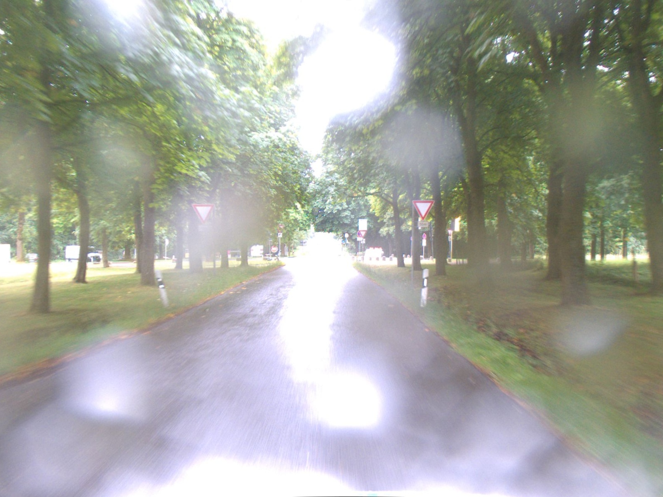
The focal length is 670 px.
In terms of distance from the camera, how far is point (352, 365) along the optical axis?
28.8ft

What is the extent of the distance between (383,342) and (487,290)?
1380 centimetres

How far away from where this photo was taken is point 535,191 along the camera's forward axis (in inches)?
1514

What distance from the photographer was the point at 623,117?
88.6 ft

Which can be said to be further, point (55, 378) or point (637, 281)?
point (637, 281)

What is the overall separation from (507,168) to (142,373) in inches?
1344

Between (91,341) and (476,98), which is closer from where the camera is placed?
(91,341)

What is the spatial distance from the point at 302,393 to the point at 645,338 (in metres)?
7.05

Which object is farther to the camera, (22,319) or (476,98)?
(476,98)

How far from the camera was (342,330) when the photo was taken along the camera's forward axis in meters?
12.0

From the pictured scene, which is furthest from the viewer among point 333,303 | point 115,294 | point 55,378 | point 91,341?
point 115,294

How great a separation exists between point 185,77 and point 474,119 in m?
14.1

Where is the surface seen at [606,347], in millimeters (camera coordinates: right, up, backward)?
(4552, -1566, -11001)

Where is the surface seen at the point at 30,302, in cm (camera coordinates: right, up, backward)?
(-908, -156, -2036)

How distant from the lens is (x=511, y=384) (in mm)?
7698

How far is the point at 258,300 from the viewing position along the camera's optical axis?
18.3 meters

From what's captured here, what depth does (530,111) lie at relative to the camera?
21943 millimetres

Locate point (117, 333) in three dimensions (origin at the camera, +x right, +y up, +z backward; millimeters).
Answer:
(-3921, -1474, -12331)

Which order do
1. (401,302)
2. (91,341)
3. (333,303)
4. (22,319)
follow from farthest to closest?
(401,302) → (333,303) → (22,319) → (91,341)

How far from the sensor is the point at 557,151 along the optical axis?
79.1 feet

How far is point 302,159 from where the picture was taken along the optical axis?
44091 millimetres

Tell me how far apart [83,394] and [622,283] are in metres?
21.7

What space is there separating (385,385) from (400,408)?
108 cm
